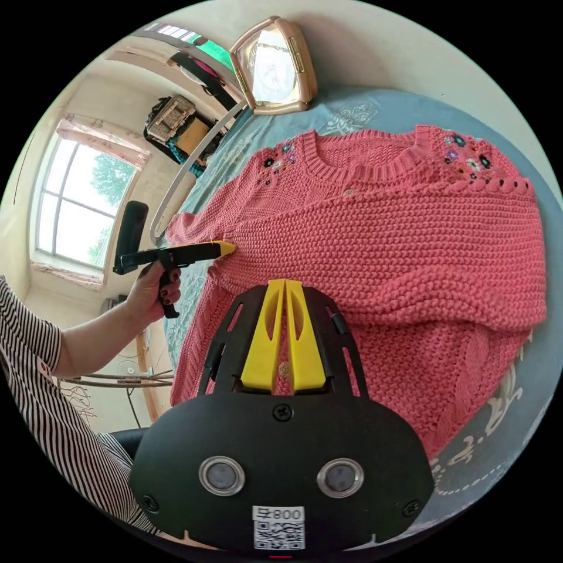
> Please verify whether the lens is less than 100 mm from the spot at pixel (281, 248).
No.
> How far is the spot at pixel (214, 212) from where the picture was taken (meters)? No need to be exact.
Its depth is about 0.38 m.
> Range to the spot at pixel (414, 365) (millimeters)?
Estimated at 108 mm.
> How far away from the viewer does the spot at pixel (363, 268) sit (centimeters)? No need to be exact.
I'd estimate 15 cm.
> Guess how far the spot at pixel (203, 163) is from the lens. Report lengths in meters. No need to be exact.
Looks like 1.48 m.
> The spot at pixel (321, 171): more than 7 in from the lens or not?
Yes.
